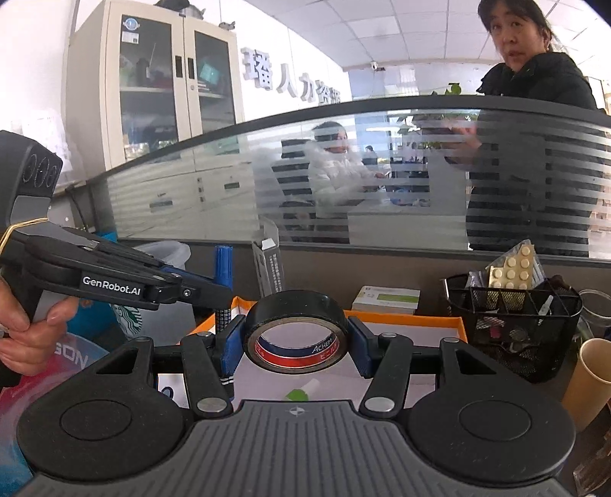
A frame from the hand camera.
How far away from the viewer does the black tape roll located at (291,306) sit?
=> Roughly 12.3 cm.
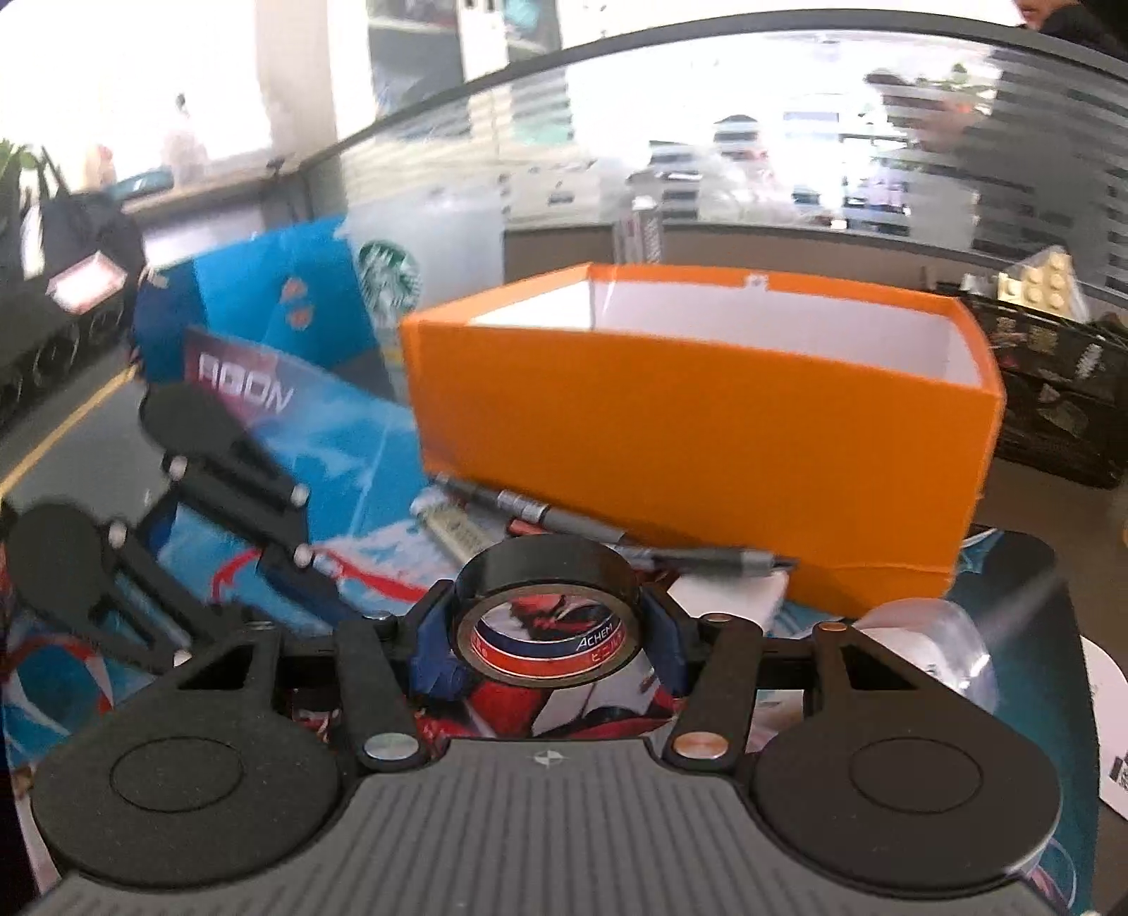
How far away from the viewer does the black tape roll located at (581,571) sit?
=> Roughly 12.1 cm.
